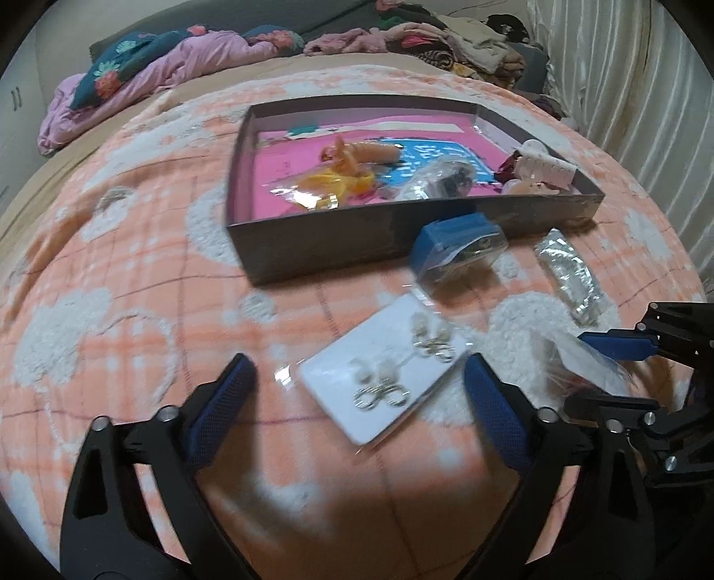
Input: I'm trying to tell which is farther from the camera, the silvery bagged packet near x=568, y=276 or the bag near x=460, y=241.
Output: silvery bagged packet
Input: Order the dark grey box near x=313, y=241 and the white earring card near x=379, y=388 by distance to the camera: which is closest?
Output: white earring card
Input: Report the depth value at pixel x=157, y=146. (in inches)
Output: 10.6
